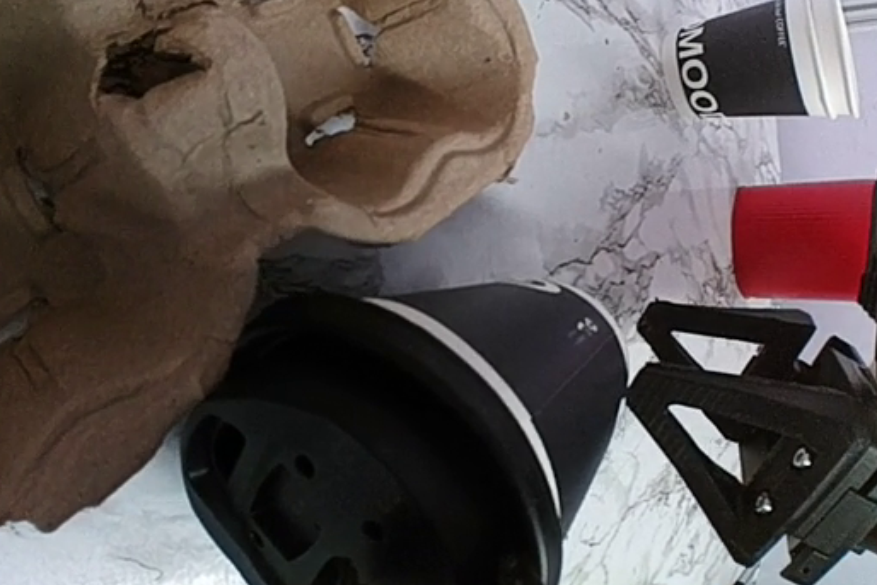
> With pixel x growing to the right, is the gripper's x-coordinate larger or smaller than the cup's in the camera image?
Smaller
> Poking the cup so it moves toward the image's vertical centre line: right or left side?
Right
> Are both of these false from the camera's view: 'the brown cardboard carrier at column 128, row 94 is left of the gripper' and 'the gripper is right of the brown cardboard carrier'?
No
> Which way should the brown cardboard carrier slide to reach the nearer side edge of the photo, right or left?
Left
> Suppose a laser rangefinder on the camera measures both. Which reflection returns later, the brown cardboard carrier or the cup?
The cup
